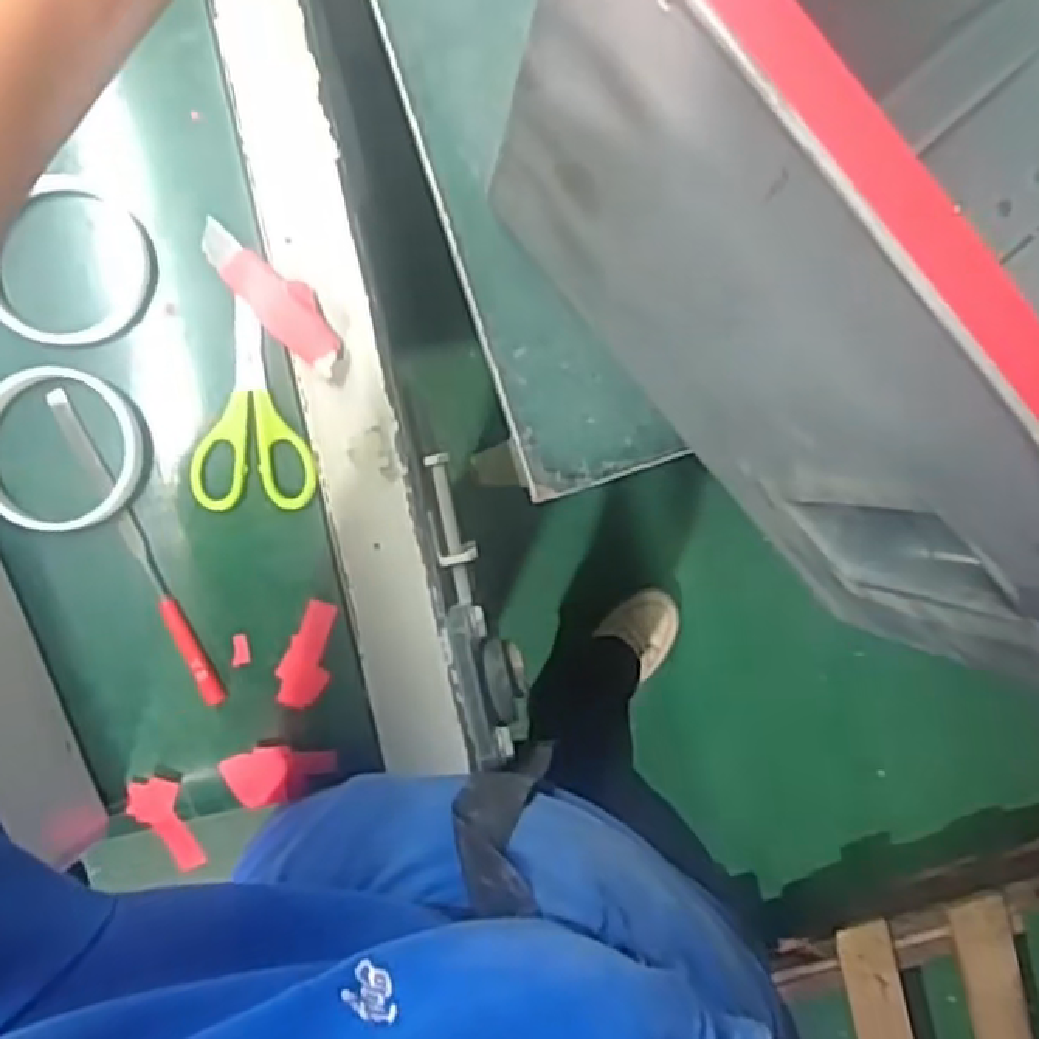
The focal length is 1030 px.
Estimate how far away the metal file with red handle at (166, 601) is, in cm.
54.2
